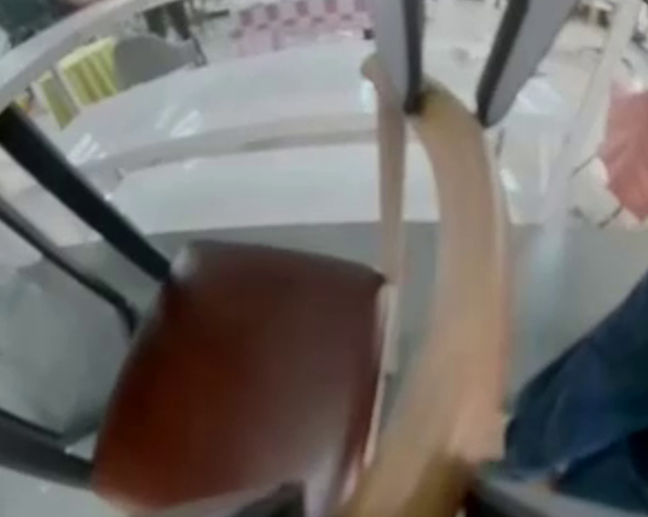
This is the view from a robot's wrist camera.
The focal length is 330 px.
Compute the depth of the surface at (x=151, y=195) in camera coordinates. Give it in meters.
Roughly 1.599 meters
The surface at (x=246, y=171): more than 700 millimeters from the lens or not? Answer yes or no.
Yes
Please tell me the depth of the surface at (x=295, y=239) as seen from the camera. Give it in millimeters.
Roughly 1084 millimeters
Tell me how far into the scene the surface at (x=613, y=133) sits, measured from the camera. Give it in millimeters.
Roughly 1048 millimeters
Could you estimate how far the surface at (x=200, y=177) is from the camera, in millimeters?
Roughly 1604 millimeters
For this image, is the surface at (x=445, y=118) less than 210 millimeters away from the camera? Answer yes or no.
Yes
